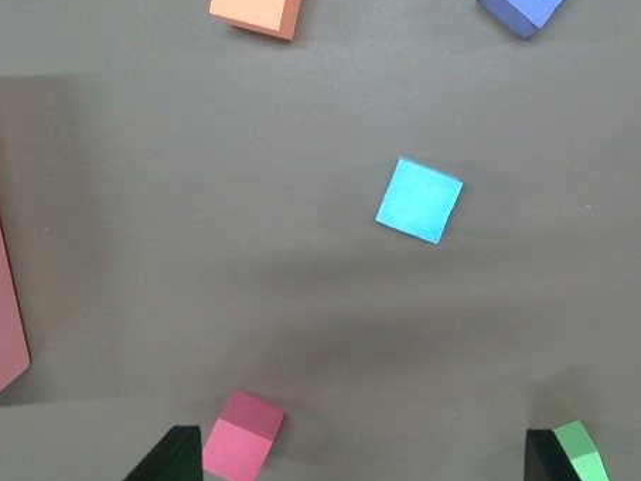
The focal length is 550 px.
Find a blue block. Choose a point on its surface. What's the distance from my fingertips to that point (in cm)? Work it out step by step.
Where the fingertips would meet: at (366, 441), depth ≈ 16.4 cm
Blue block: at (419, 200), depth ≈ 48.9 cm
Forward = object depth - fingertip depth = 48.9 - 16.4 = 32.5 cm
Right of the fingertips ≈ 2.7 cm
Down from the fingertips ≈ -9.2 cm
Total distance = √(forward² + right² + down²) = √(32.5² + 2.7² + (-9.2)²) = 33.9 cm
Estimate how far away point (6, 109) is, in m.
0.525
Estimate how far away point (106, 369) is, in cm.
58.0
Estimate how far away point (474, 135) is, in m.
0.537
